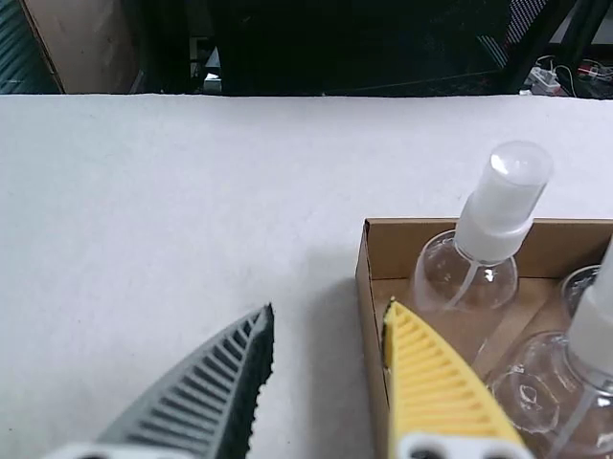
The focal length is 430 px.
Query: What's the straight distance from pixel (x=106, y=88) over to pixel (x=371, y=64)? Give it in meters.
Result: 0.961m
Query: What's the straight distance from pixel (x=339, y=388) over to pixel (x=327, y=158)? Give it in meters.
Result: 0.212m
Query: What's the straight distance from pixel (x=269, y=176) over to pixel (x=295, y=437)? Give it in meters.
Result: 0.213m
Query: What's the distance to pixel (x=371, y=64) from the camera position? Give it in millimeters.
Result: The camera is 630mm from pixel (x=371, y=64).
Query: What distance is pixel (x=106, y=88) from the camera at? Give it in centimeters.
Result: Around 128.0cm.
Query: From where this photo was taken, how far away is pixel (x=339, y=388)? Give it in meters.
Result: I'd say 0.244m.
